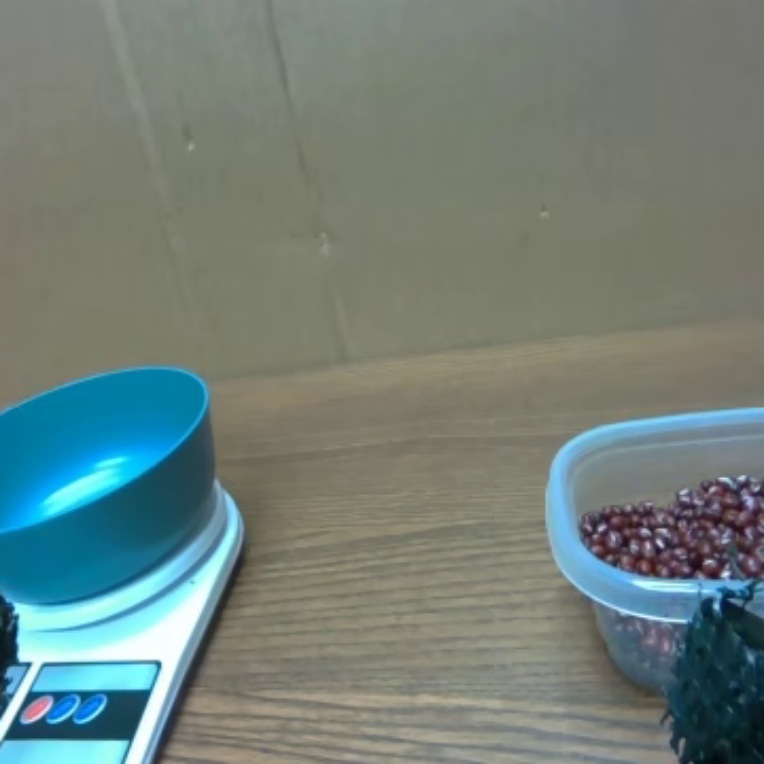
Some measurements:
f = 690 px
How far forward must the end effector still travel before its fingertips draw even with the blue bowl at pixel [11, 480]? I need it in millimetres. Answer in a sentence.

The forward distance from the fingertips along the gripper's pointing direction to the blue bowl at pixel [11, 480] is 291 millimetres.

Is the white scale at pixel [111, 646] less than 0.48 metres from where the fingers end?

Yep

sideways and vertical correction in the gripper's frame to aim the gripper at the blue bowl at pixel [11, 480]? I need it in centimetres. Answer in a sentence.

The sideways and vertical offset from the gripper's axis to the blue bowl at pixel [11, 480] is 21.5 centimetres to the left and 16.5 centimetres down.

